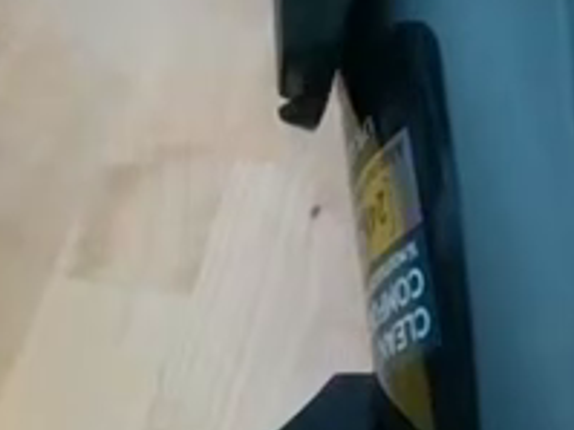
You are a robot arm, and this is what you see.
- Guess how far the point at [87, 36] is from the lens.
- 40.7 centimetres
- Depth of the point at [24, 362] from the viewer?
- 30.7 centimetres
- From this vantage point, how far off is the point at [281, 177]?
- 35.3 centimetres
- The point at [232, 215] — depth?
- 34.2 centimetres
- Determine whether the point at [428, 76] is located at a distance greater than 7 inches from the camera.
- no
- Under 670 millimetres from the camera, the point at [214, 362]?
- yes
